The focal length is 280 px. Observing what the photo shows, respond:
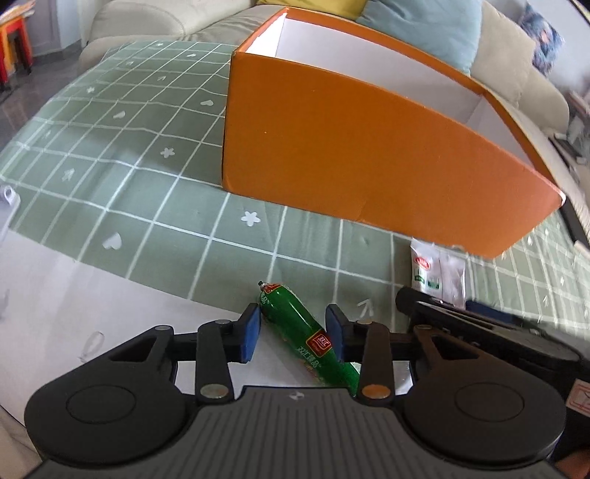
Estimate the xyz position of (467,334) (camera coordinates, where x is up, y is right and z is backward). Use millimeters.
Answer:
(-40, 79, -104)

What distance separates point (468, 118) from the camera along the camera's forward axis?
0.315 meters

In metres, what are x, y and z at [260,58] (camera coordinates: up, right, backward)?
(0.099, -0.019, -0.119)

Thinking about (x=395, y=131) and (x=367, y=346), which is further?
(x=395, y=131)

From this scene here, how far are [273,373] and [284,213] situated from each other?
12.1cm

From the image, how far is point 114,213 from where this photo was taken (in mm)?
182

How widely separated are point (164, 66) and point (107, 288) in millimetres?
346

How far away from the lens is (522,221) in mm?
193

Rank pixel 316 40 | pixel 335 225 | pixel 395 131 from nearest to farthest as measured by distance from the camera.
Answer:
pixel 395 131 → pixel 335 225 → pixel 316 40

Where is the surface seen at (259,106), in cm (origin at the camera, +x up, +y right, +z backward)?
(8.2, -2.1, -14.5)

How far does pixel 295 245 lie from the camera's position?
0.205 metres

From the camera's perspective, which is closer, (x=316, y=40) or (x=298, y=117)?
(x=298, y=117)

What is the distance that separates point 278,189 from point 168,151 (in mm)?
116

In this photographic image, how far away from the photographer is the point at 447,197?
0.187m

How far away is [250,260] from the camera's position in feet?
0.623

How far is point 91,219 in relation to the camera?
0.569 ft

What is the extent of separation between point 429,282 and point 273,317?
0.133m

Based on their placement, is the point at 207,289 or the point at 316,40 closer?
the point at 207,289

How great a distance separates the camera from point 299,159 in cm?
17.8

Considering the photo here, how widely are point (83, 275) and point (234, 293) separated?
0.113m

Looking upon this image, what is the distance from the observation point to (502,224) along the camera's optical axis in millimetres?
201

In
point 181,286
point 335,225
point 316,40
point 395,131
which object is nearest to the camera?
point 395,131

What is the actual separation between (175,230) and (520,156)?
353 millimetres
